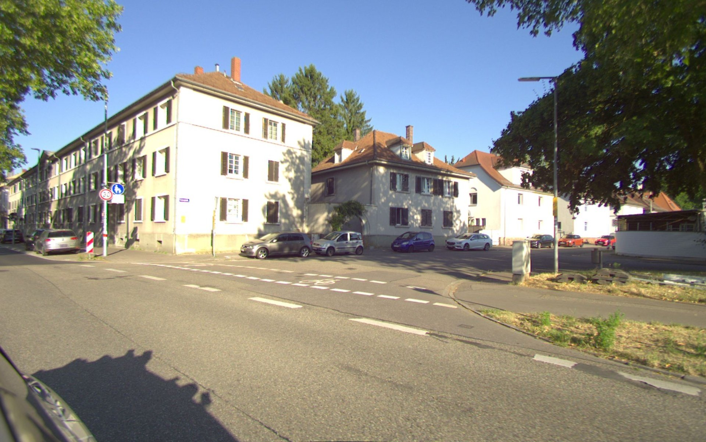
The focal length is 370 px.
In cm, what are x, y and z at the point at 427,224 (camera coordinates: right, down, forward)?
(731, 39, 3365)

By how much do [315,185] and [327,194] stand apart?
250 centimetres

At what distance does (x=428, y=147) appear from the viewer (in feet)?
117

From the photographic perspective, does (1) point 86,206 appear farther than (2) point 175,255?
Yes

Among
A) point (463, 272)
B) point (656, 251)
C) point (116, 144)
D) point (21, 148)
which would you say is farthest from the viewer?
point (21, 148)

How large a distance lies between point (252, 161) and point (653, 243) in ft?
88.3

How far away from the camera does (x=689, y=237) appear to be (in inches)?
879

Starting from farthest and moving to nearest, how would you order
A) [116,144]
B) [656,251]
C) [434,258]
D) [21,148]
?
[21,148], [116,144], [656,251], [434,258]

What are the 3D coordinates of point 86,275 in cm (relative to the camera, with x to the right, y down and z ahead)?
(-818, 169, 1152)

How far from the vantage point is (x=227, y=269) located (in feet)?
43.6

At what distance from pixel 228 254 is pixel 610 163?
1995cm

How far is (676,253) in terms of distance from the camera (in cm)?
2282

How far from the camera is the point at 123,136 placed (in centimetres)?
2730

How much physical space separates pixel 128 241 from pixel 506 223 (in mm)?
37075

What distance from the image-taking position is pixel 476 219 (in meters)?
43.6

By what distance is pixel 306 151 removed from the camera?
2832 centimetres

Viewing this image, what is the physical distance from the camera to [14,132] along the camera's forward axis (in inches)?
1519

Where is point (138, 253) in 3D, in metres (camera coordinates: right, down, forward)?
(-12.00, 1.88, 21.04)

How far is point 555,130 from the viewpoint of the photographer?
12.3m

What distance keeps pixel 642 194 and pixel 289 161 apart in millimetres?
21204

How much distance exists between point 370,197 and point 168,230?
15240mm

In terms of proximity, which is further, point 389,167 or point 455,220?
point 455,220

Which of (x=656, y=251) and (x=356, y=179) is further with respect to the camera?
(x=356, y=179)
